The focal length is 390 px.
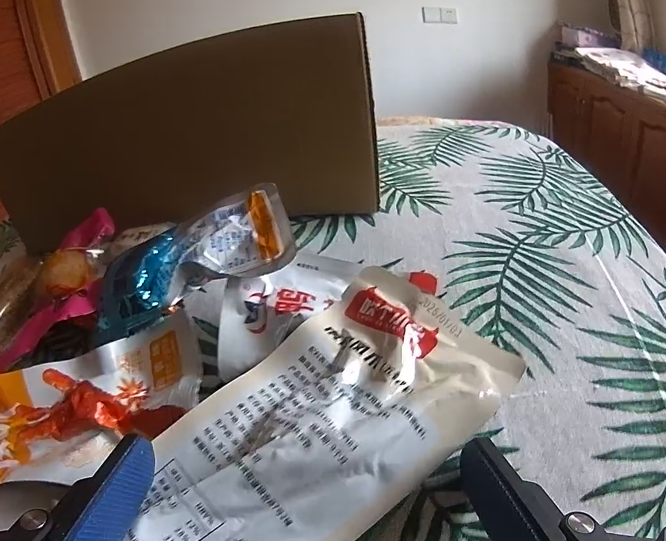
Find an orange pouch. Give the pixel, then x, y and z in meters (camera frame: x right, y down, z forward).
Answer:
[63, 410], at (-0.106, 0.051, 0.121)

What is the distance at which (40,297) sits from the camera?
169mm

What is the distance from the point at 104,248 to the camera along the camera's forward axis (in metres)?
0.22

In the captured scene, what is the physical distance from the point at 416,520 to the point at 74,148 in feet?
0.92

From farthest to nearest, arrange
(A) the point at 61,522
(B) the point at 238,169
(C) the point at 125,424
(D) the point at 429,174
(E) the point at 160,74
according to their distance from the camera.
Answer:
(D) the point at 429,174, (B) the point at 238,169, (E) the point at 160,74, (C) the point at 125,424, (A) the point at 61,522

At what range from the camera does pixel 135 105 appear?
20.0 centimetres

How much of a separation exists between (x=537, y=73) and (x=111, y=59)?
7.463 ft

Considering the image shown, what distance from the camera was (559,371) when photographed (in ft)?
0.44

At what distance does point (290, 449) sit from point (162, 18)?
2226mm

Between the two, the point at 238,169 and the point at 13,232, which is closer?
the point at 238,169

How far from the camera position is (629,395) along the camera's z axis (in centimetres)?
11.8

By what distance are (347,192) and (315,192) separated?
19 mm

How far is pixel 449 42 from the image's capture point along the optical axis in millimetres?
1692

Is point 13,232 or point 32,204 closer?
point 32,204

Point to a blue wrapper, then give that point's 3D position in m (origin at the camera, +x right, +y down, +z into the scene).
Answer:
(146, 282), at (-0.077, 0.003, 0.151)

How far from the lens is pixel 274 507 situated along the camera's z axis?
91 mm

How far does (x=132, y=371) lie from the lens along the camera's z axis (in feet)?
0.45

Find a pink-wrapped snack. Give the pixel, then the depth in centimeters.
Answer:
[63,288], 16.9 centimeters

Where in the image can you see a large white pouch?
(306, 454)

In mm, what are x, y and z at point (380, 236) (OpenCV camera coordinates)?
(27, -20, 223)

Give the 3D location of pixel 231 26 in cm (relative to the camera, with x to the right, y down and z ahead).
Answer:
(-47.5, -125.7, 167.6)
